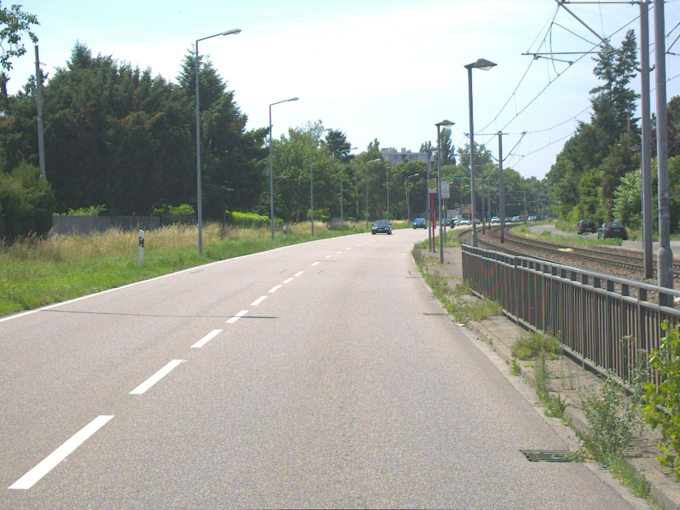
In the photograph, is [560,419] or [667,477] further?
[560,419]

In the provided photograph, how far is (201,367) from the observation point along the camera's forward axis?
14396 millimetres

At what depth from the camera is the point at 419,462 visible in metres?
9.13

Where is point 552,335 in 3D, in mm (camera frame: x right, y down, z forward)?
(2228, 841, 15286)

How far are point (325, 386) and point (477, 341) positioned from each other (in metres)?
4.94

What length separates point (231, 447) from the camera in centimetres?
967

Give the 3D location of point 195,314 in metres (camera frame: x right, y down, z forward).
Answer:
(-2.19, 0.90, 22.07)

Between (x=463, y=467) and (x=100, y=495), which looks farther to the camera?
(x=463, y=467)

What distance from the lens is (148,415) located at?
36.4 feet

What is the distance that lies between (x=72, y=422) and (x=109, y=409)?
0.75 m

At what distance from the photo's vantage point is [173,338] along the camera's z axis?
17.9m

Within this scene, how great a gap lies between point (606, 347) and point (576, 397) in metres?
1.77

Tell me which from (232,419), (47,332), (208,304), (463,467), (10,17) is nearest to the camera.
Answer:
(463,467)

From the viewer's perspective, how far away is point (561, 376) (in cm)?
1270

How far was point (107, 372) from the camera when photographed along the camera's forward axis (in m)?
13.9

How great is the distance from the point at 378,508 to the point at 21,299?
56.7 feet

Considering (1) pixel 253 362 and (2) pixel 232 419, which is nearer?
(2) pixel 232 419

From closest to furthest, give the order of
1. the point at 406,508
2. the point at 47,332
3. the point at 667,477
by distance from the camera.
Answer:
the point at 406,508 < the point at 667,477 < the point at 47,332

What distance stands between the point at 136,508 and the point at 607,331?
661 centimetres

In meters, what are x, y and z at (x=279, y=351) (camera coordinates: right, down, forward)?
(-0.67, 1.06, 16.15)

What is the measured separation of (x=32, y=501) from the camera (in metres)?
7.83

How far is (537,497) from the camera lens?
314 inches

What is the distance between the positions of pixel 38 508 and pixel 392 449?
2.90 metres
